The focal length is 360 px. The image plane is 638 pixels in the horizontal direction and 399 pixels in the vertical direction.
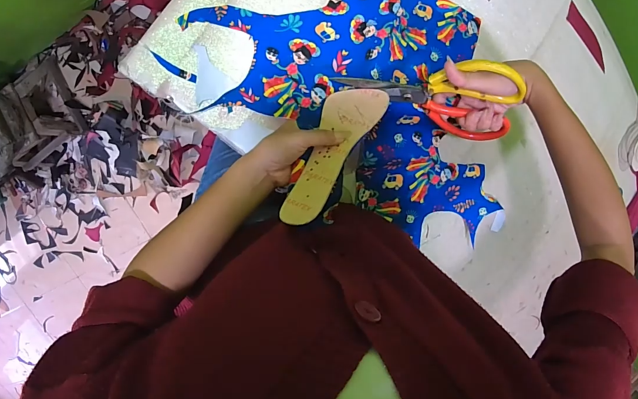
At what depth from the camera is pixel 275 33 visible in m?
0.388

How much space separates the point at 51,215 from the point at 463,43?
1.384 metres

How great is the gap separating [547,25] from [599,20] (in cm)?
15.8

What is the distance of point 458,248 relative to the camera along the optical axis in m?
0.528

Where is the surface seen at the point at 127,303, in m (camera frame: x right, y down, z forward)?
(-0.160, 0.093, 0.269)

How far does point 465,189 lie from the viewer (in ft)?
1.620

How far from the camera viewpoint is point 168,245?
1.081 ft

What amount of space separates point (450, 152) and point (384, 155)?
11.6cm

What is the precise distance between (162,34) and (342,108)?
22.6 centimetres

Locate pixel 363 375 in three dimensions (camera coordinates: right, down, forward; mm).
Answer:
(26, 98, 185)

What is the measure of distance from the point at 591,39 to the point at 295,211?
59.6 centimetres

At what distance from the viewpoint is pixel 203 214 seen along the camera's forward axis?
1.143 feet

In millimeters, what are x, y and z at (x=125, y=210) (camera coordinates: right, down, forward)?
(-664, 47, 1125)

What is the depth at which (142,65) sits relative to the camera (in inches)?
14.36

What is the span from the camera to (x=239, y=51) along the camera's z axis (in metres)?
0.386

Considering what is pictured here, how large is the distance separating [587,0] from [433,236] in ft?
1.676

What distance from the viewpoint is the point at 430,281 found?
11.60 inches

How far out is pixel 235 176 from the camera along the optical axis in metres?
0.368
